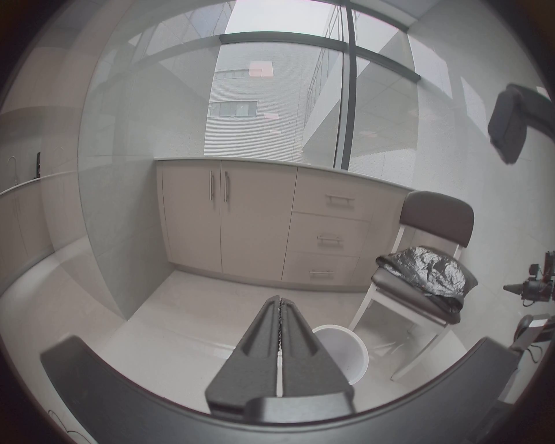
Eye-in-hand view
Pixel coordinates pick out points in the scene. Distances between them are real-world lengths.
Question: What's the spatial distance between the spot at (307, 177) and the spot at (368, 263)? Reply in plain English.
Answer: Approximately 26.1 inches.

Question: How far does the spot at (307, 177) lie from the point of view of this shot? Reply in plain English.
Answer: I'd say 26.8 inches.

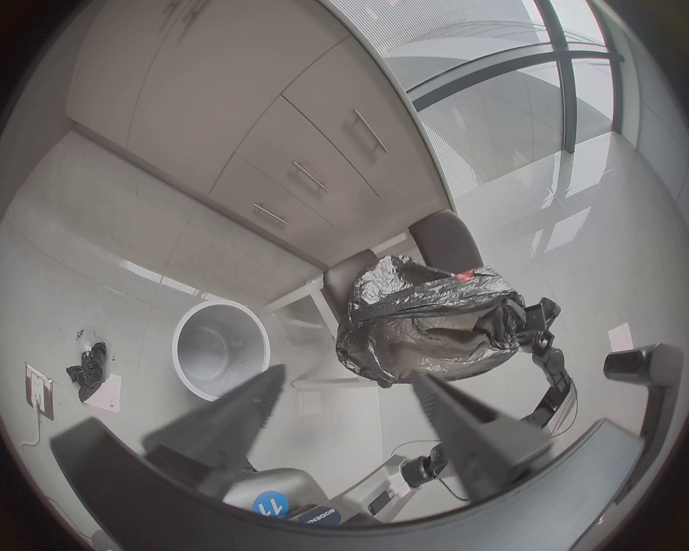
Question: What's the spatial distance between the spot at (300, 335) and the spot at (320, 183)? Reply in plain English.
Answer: Approximately 25.6 inches.

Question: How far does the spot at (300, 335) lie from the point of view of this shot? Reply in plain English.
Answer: I'd say 32.7 inches.

